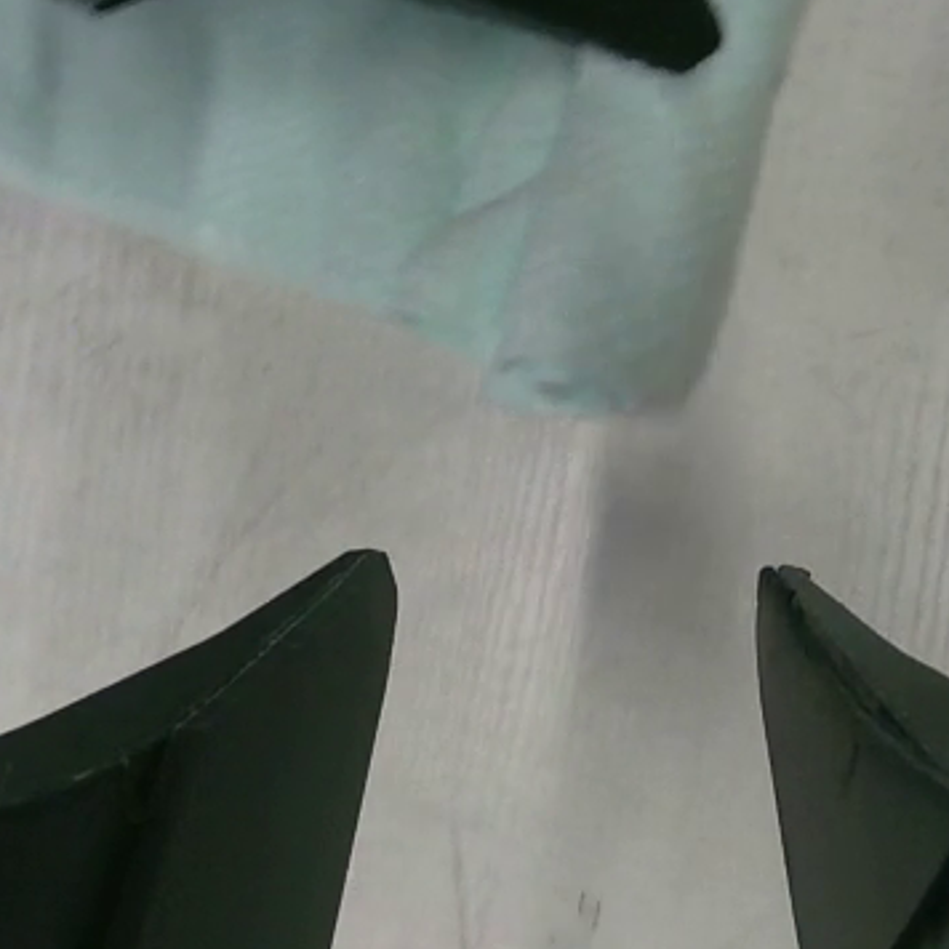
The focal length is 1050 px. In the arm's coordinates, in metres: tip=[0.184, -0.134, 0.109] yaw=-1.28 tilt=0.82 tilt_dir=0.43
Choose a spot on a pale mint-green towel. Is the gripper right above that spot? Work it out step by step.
Pale mint-green towel: pixel (518, 193)
Going straight down, the gripper lands at: (651, 505)
Gap right in the image ≈ -0.032 m
Gap up in the image ≈ 0.073 m
Image right, in the arm's axes = (cos(yaw), sin(yaw)) = (cos(-1.28), sin(-1.28)) = (0.287, -0.958)
Image up, in the arm's axes = (-sin(yaw), cos(yaw)) = (0.958, 0.287)
Move = gap right × image right + gap up × image up = -0.032 × (0.287, -0.958) + 0.073 × (0.958, 0.287) = (0.061, 0.052) m
Target = tip + move = (0.184, -0.134) + (0.061, 0.052) = (0.245, -0.082) m
Length of the move = √(0.061² + 0.052²) = 0.080 m
Lined up (within 0.02 m)? 0.080 ≥ 0.02, so no
